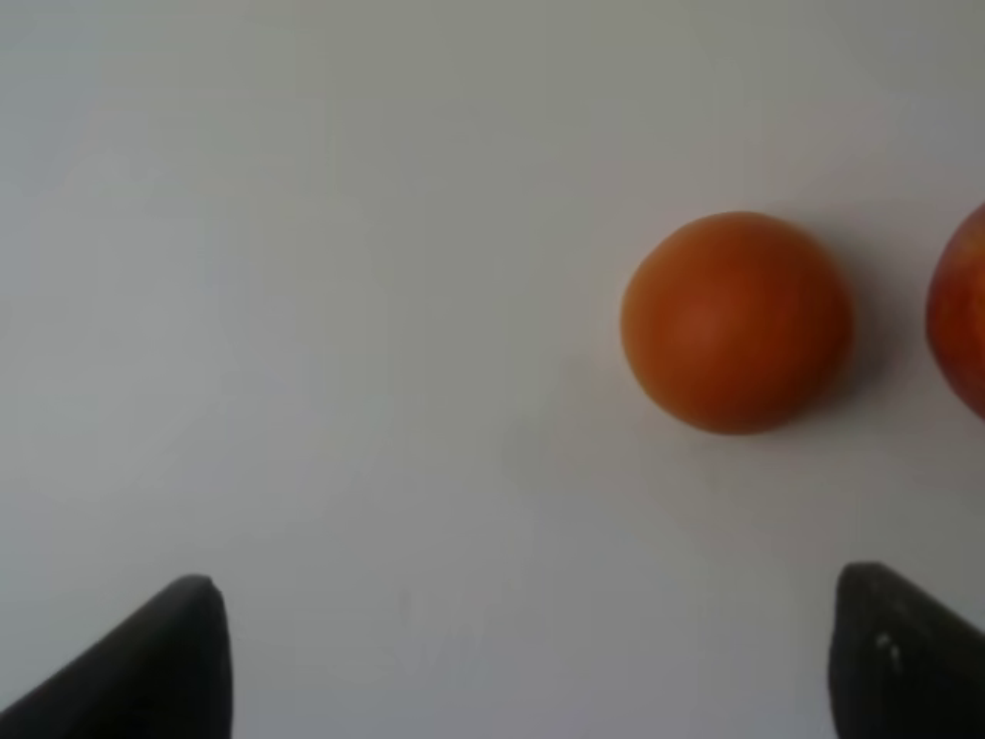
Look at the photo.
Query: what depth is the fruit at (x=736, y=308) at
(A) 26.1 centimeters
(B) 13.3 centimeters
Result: A
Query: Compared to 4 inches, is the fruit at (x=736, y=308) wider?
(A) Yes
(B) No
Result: B
